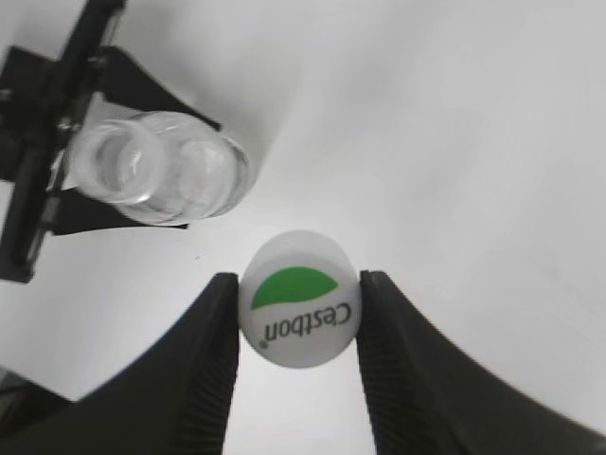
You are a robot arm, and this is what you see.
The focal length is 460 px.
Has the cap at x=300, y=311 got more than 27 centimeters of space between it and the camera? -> No
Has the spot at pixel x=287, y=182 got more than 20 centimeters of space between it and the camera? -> Yes
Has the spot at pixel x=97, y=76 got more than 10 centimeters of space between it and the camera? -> Yes
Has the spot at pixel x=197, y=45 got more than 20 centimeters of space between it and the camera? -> Yes
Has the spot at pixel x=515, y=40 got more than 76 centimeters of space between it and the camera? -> No
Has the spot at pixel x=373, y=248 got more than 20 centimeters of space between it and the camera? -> Yes
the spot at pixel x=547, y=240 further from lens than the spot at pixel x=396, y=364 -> Yes
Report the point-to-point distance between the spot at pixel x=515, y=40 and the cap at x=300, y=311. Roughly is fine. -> Roughly 30 centimeters
